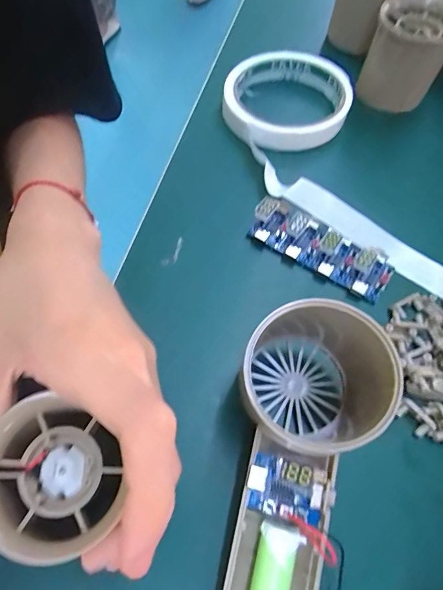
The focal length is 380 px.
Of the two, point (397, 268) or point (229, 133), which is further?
point (229, 133)

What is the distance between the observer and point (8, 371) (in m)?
0.144

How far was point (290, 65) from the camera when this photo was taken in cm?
31.9

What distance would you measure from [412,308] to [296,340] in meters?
0.074

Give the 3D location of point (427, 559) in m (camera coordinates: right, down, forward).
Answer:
(0.088, 0.115, 0.168)

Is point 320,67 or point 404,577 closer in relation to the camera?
point 404,577

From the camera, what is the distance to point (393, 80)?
0.993ft

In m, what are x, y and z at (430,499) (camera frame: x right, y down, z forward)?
(0.095, 0.095, 0.180)

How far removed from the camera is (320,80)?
1.042 ft

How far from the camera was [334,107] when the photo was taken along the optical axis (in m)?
0.307

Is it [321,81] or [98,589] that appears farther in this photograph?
[321,81]

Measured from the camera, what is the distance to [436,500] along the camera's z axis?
0.180 meters

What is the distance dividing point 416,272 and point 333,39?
0.231 meters

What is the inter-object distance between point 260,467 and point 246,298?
12.6cm

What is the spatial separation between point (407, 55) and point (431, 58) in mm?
16

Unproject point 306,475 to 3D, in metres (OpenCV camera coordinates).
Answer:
(0.032, 0.071, 0.148)

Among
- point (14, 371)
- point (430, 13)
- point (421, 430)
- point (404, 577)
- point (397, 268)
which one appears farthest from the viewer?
point (430, 13)

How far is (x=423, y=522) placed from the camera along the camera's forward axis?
0.175 m

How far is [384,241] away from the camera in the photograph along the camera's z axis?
0.790 ft

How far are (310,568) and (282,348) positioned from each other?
0.096 m

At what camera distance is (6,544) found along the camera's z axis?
11.3cm

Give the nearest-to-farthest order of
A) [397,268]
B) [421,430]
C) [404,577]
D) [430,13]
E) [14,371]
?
[14,371], [404,577], [421,430], [397,268], [430,13]

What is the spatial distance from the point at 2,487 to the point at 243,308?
0.578 ft
